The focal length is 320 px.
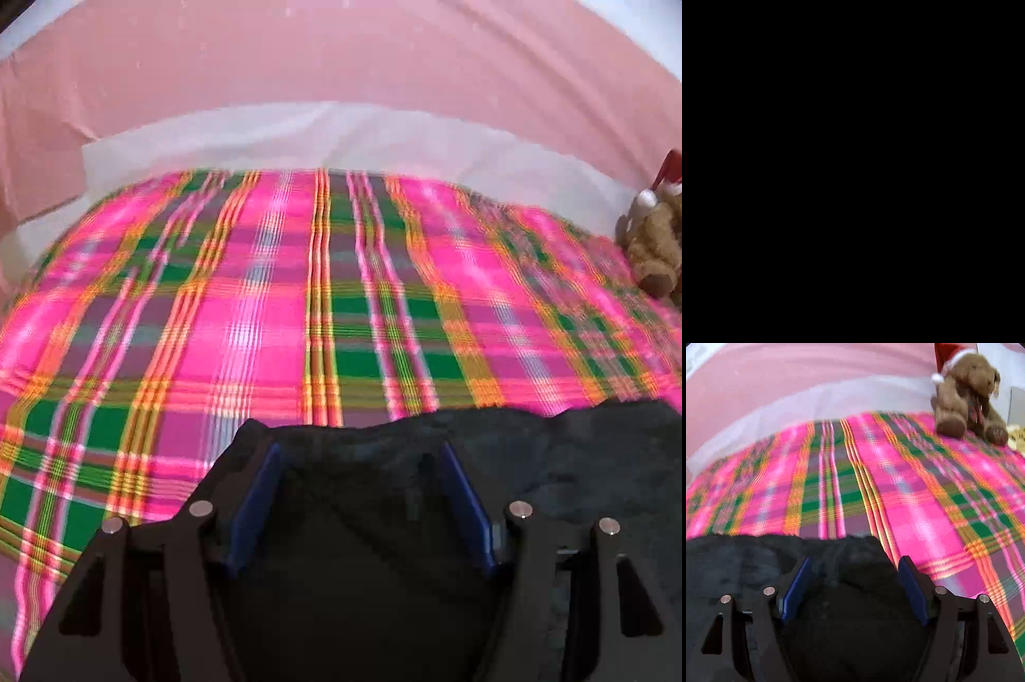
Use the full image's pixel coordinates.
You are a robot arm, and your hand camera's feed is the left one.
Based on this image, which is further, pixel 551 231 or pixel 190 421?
pixel 551 231

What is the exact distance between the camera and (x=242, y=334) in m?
0.271

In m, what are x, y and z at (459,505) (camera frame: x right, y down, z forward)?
(0.036, 0.050, 0.085)

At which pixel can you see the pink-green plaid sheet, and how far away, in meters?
(268, 325), 0.284 meters

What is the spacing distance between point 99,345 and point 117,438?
0.111 meters

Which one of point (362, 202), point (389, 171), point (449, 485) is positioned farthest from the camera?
point (389, 171)

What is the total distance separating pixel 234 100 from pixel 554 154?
71.1 cm

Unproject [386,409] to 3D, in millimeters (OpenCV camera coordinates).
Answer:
(33, 50, 232)

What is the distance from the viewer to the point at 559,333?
12.89 inches

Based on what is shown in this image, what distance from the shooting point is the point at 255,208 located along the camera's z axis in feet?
1.443

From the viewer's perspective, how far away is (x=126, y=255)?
1.119ft

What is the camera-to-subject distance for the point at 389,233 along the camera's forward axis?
0.433 m

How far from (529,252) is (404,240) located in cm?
24.2

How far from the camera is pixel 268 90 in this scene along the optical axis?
48.0 centimetres

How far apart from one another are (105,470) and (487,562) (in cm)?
22.4

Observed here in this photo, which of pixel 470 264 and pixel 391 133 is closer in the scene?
pixel 470 264

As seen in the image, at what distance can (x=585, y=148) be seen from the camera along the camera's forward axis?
50.5 centimetres

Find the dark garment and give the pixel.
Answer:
(599, 471)

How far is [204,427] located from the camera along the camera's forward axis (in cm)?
20.2
